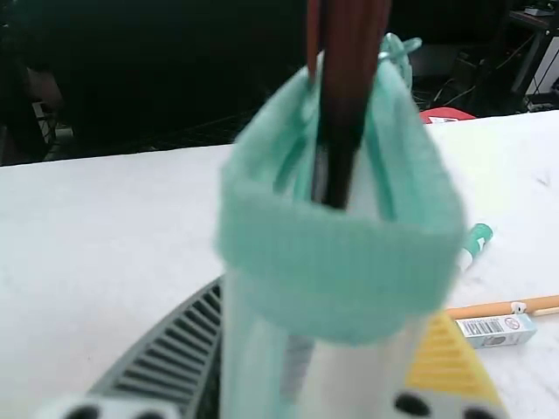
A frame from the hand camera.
Which of these is closer to the viewer: the point at 538,152 or the point at 482,231?
=> the point at 482,231
how far away is the point at 431,360 from the camera in this shot
=> about 92 mm
Find the real distance, not the image one, between the point at 141,202 and the point at 538,152.
=> about 541 mm
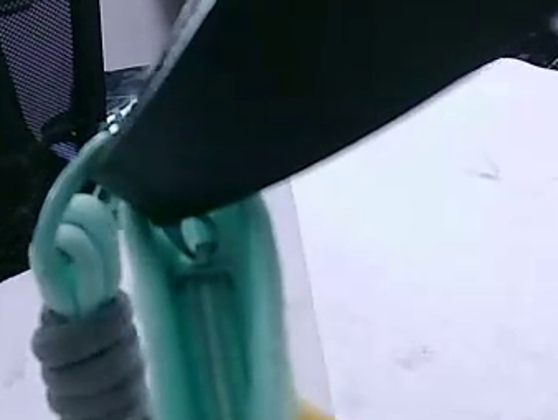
Which of these is closer to the viewer: the point at 454,100 or the point at 357,199?
=> the point at 357,199
how far away is the point at 359,341 from the camera in this shot
=> about 426 mm
Find the real distance, not the image one, between the point at 357,199 and the point at 454,100.
=> about 221 mm
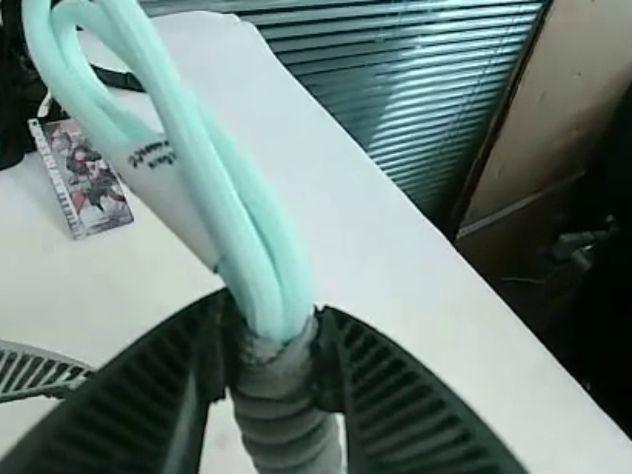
Which of these is closer to the viewer: the point at 517,163 or the point at 129,468?
=> the point at 129,468
how far away is the point at 291,14 from the camera in this shot
=> about 944 mm
Find the real distance, not the image one, between the point at 291,14 and the point at 236,262.
=> about 875 mm
